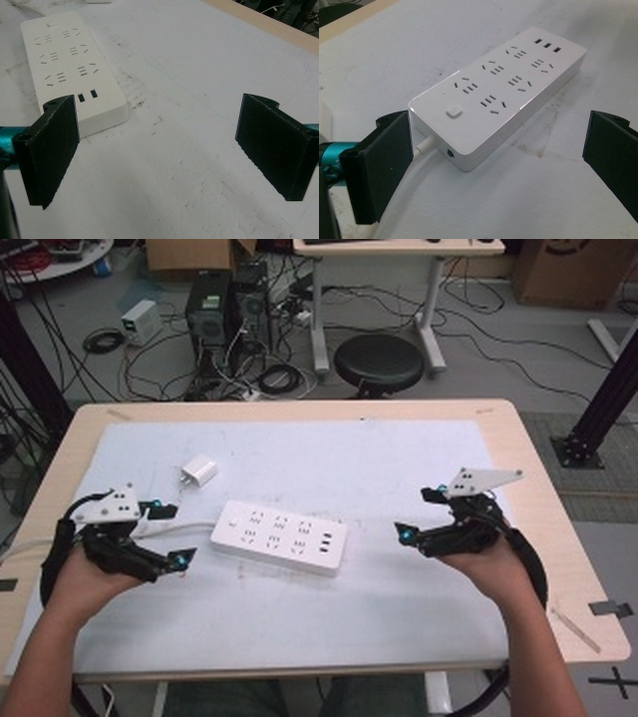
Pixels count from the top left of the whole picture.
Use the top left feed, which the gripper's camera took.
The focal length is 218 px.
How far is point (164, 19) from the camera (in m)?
0.379
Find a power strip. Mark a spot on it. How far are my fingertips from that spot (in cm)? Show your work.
Where the fingertips would meet: at (157, 131), depth ≈ 11.2 cm
Power strip: at (71, 70), depth ≈ 25.5 cm
Forward = object depth − fingertip depth = 25.5 − 11.2 = 14.3 cm
Right of the fingertips ≈ -9.0 cm
Down from the fingertips ≈ -6.4 cm
Total distance = √(forward² + right² + down²) = √(14.3² + (-9.0)² + (-6.4)²) = 18.1 cm
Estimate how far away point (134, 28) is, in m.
0.362
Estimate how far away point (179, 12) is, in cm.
39.3
